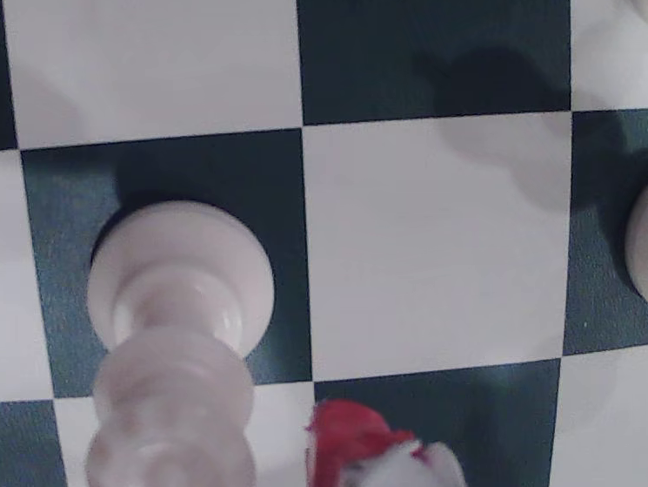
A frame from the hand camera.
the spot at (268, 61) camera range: 13.6 centimetres
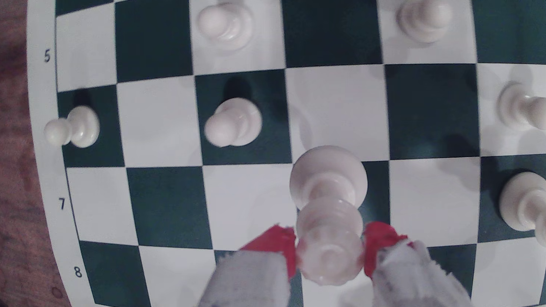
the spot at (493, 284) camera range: 17.3 centimetres
